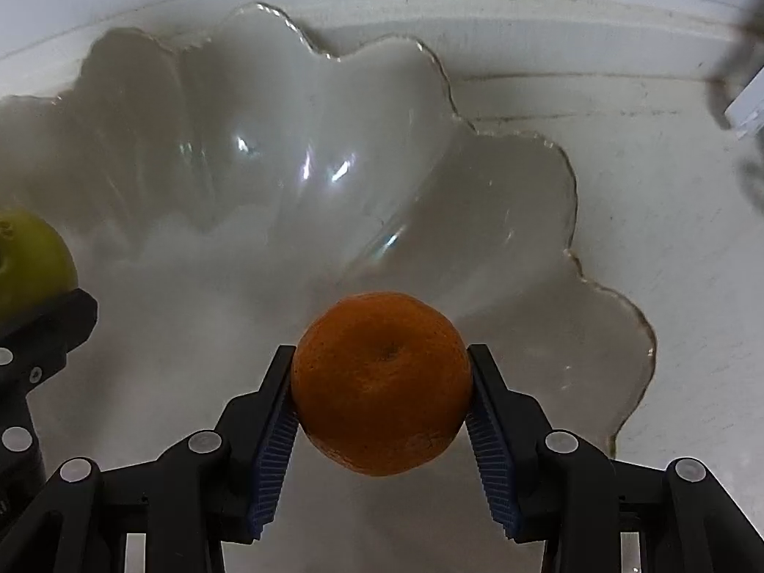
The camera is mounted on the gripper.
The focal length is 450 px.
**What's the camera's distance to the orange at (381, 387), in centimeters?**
9

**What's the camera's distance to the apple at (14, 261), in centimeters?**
10

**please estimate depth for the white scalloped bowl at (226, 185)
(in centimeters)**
18

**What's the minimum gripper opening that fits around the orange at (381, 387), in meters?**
0.04

